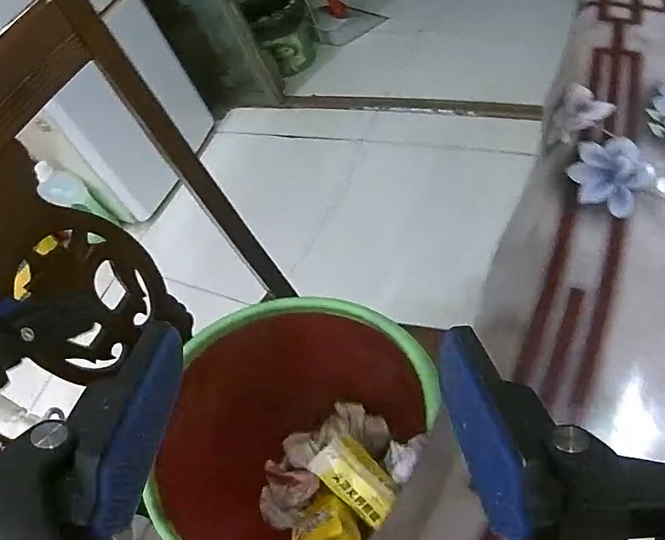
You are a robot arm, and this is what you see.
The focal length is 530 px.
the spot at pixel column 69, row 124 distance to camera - 1274 mm
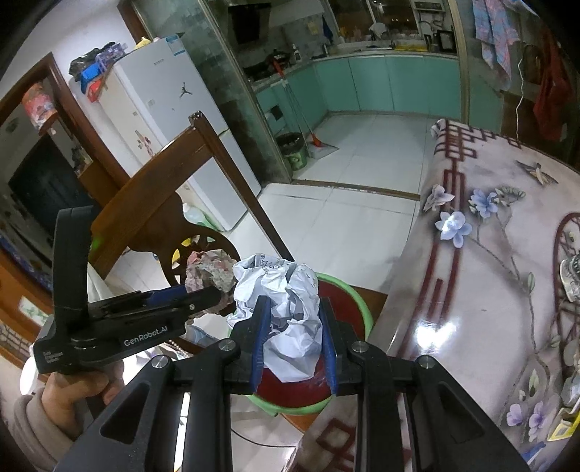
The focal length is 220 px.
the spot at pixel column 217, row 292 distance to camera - 200 mm
